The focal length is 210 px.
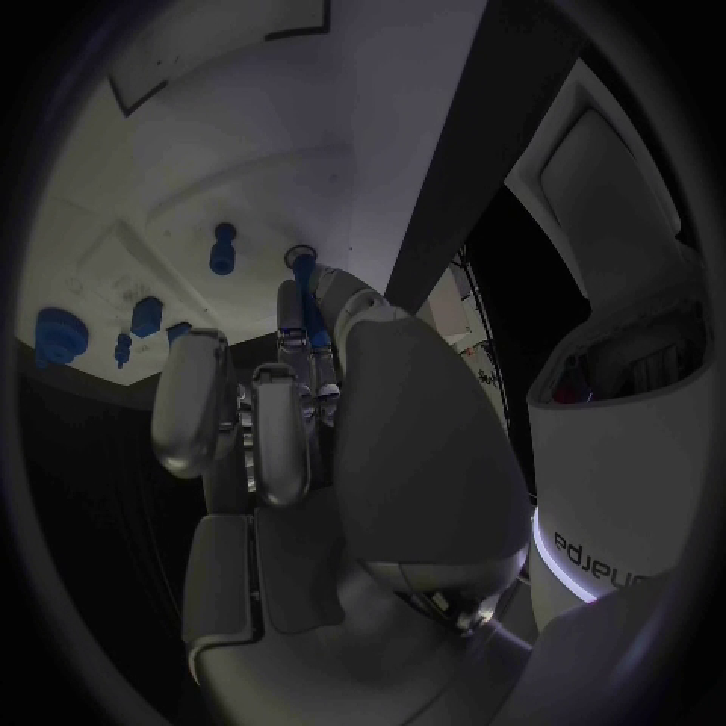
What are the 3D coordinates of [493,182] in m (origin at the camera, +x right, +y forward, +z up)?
(0.107, 0.116, 0.114)

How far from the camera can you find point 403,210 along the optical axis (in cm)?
12.8

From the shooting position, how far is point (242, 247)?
10.4 centimetres

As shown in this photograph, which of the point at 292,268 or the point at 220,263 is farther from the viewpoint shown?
the point at 292,268

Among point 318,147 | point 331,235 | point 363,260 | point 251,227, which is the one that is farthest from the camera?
point 363,260

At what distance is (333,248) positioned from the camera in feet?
0.440

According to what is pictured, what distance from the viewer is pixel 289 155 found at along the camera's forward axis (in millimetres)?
70

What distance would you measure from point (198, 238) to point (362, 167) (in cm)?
9.5

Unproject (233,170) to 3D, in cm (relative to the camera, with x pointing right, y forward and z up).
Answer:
(-5.5, 6.5, 6.8)

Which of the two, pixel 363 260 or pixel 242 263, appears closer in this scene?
pixel 242 263

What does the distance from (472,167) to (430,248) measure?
7.9 cm

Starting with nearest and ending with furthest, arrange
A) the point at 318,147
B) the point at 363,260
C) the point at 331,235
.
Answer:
the point at 318,147
the point at 331,235
the point at 363,260

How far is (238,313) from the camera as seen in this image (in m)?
0.163

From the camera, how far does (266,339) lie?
0.240 meters

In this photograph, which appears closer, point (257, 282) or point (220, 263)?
point (220, 263)

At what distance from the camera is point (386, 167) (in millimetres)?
95

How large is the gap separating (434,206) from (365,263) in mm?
70

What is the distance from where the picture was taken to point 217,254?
81 mm

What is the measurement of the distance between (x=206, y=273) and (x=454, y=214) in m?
0.190

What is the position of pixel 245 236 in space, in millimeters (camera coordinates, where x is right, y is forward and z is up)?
(-64, 99, 58)

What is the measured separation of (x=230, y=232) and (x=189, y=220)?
2.3cm

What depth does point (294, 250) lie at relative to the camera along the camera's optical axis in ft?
0.401

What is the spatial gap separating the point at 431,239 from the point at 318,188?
11.8 centimetres
